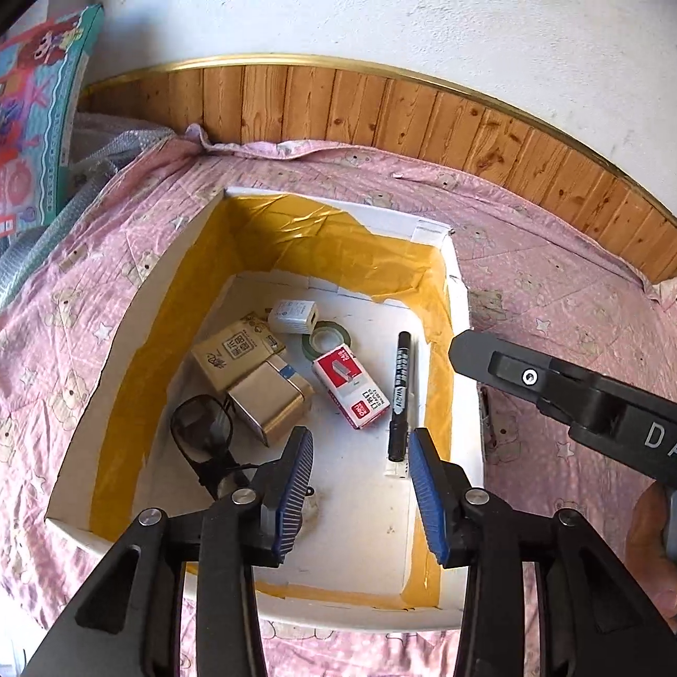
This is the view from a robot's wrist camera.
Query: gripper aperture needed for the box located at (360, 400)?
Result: That'd be about 4.0 centimetres.
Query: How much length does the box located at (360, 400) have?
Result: Around 7.3 centimetres long.
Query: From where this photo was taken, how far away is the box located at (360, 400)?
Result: Around 27.6 centimetres.
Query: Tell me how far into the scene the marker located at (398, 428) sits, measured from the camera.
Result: 26.8 centimetres or so.
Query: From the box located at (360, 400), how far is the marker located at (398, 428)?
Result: Roughly 4.1 centimetres.
